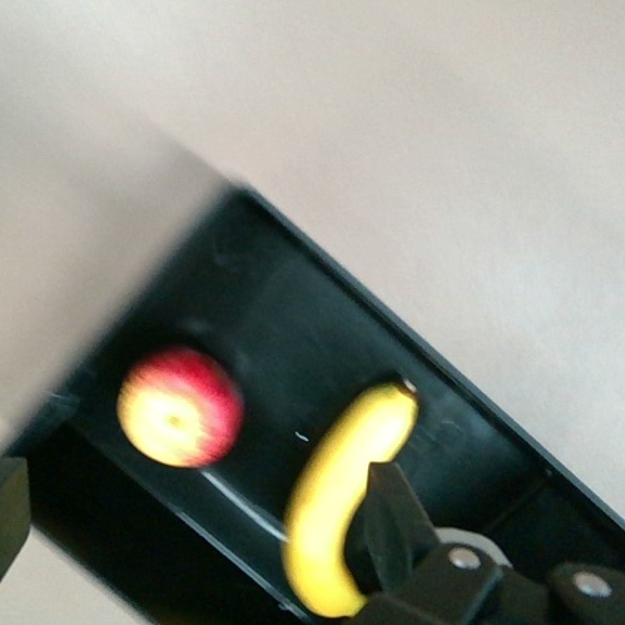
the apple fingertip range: 7.9in
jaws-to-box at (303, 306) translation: right by 2.3in, then up by 0.7in, then forward by 9.7in
